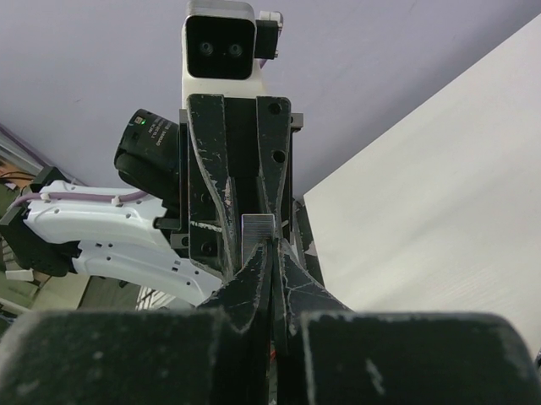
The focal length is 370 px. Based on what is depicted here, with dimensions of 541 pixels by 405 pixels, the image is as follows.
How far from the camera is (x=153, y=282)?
1.595 feet

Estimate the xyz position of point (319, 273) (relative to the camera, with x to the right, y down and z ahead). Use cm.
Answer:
(8.0, 11.8, 60.3)

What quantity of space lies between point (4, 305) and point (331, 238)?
4.878m

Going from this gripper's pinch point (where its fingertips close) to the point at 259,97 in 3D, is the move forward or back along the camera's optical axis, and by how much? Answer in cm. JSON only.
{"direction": "forward", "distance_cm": 7.0}

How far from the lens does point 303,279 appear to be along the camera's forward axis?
9.8 cm

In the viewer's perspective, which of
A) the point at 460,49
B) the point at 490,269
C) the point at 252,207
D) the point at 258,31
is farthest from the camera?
the point at 460,49

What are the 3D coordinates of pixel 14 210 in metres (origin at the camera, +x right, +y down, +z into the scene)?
(-0.289, 0.009, 0.414)

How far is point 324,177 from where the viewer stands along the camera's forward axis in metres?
0.810

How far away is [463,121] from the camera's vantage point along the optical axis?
1.860ft

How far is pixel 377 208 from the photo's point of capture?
0.595 metres

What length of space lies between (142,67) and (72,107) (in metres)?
0.159

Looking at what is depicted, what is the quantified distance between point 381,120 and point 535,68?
267 millimetres

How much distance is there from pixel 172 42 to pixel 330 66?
278 mm

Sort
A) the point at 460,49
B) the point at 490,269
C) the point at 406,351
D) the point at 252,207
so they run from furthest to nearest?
1. the point at 460,49
2. the point at 490,269
3. the point at 252,207
4. the point at 406,351

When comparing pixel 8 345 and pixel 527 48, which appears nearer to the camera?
pixel 8 345

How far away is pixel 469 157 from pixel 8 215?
597 mm

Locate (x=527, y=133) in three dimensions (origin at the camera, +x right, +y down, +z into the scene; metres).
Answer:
(0.340, -0.091, 0.473)

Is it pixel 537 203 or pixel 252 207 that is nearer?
pixel 252 207

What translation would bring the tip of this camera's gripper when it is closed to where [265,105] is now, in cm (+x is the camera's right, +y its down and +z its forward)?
(-0.4, -7.6, 6.9)

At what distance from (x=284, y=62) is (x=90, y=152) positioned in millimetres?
424

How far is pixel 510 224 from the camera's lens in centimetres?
42.2

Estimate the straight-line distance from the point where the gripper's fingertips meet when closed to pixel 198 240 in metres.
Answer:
0.075

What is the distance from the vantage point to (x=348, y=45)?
25.05 inches

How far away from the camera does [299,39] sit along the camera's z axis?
62.5 centimetres

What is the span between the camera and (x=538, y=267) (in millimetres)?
375

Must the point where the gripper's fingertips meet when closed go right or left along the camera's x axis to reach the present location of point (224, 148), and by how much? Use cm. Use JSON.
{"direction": "left", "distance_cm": 2.6}

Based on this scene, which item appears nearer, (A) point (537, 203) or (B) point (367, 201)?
(A) point (537, 203)
